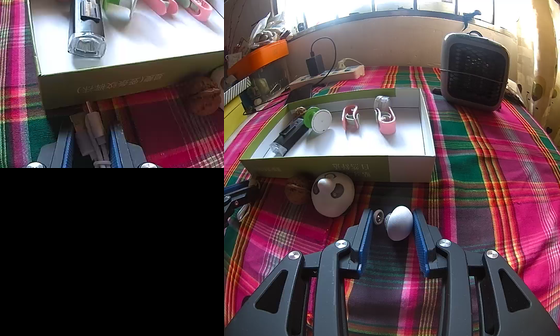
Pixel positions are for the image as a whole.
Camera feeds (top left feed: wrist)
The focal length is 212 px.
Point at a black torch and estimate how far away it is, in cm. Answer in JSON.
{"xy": [86, 25], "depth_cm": 15.4}
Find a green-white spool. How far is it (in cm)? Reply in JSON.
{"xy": [120, 0], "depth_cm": 19.0}
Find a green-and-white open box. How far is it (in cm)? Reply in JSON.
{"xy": [125, 81], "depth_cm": 13.0}
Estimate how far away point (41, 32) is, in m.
0.177
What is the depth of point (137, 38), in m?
0.186
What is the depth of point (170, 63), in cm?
12.9
